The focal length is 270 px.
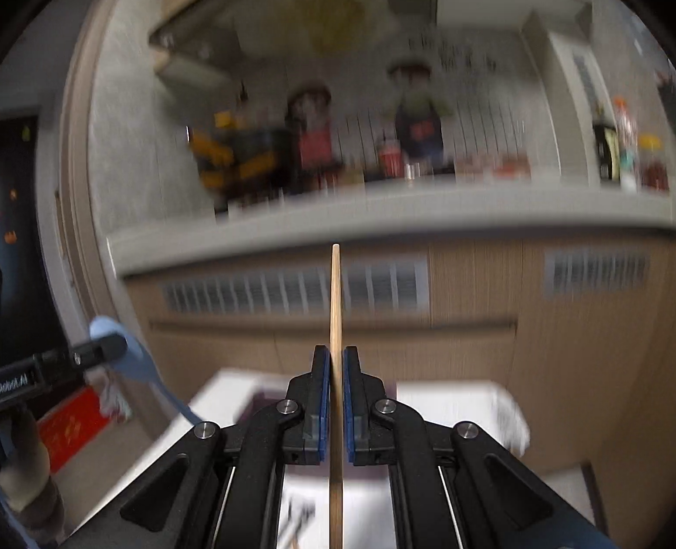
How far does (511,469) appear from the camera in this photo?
43 millimetres

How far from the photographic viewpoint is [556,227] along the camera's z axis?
29.7 cm

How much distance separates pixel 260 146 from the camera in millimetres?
580

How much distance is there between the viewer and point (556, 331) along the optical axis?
1.098 feet

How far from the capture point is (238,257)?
0.46m

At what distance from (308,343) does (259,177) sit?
0.42m

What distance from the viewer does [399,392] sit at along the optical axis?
1.375 feet

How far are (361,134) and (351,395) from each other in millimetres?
938

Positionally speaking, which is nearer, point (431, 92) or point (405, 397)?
point (405, 397)

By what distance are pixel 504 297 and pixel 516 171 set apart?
0.66 meters

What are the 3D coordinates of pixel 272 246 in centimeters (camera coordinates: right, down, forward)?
(-10.8, -4.6, 43.3)

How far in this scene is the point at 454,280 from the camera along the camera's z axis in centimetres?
36.8

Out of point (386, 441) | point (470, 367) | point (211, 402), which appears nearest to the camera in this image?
point (386, 441)

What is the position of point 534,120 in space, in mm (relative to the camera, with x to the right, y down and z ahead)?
(701, -559, 645)

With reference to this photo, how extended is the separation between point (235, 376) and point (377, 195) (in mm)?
470

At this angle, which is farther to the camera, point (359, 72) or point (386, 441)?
point (359, 72)

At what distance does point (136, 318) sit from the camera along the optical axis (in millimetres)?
628

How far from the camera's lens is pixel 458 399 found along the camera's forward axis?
1.212 feet

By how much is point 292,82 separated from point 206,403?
1088 millimetres

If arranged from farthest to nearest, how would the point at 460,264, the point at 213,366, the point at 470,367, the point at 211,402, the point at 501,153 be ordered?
the point at 501,153 > the point at 213,366 > the point at 211,402 > the point at 470,367 > the point at 460,264

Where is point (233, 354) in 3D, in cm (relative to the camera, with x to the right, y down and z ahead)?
(-22.9, 17.3, 53.7)

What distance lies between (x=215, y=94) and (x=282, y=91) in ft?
1.16

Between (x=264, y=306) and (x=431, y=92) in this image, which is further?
(x=431, y=92)
